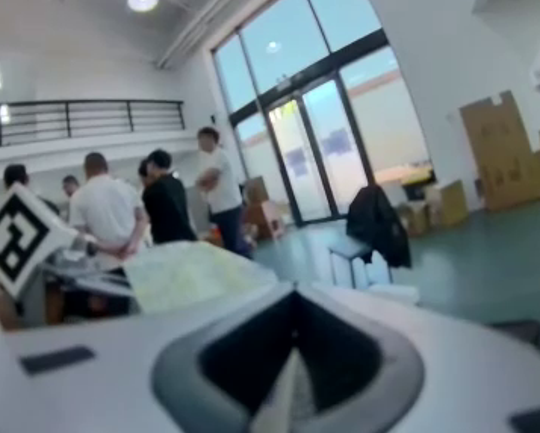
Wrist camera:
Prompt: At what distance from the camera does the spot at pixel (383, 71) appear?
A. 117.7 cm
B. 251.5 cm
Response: B

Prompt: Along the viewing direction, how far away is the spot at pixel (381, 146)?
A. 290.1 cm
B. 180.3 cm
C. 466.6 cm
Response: A

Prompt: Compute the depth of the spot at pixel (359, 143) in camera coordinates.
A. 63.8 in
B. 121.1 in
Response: B

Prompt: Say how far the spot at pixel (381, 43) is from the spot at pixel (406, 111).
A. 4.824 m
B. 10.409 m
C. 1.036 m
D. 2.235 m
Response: C

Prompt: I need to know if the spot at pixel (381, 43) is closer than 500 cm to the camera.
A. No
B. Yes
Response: B

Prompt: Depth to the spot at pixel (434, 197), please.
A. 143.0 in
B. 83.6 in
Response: B

